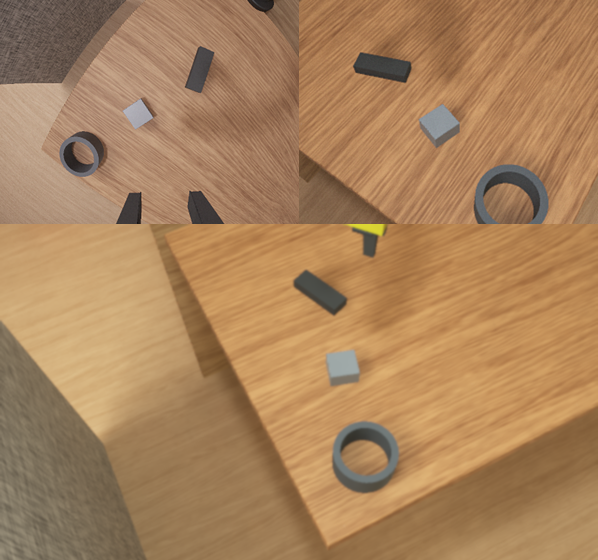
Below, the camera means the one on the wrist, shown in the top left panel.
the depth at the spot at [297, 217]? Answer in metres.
0.444 metres.
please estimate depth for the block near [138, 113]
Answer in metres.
0.352 metres.
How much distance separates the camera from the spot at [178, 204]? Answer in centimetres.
41.8 centimetres.
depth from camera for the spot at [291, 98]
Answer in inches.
14.9 inches.
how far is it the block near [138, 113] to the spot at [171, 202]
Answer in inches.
10.3 inches.
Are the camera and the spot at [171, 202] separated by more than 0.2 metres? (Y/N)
Y.
